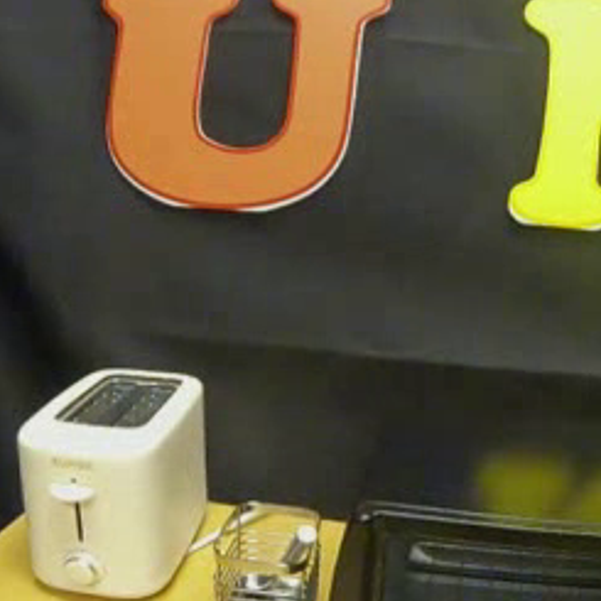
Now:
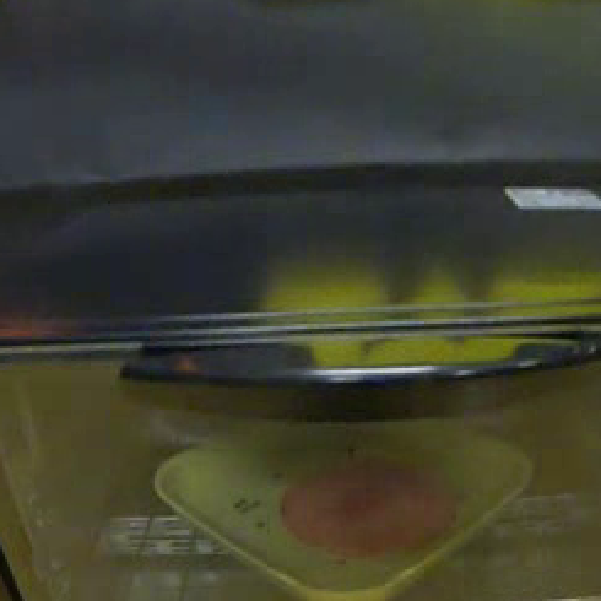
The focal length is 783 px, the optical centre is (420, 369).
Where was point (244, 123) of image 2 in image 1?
[495, 328]
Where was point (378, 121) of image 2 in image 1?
[593, 339]
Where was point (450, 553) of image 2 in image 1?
out of view
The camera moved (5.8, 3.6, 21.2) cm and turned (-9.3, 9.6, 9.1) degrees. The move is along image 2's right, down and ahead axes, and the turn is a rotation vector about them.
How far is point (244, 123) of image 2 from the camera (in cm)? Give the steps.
Same point in image 1: (495, 328)
Lens distortion: too large to triangulate
Depth by eye ≈ 54.7 cm
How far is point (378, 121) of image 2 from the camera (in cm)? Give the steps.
Same point in image 1: (593, 339)
Lens distortion: too large to triangulate
Depth by eye ≈ 56.5 cm
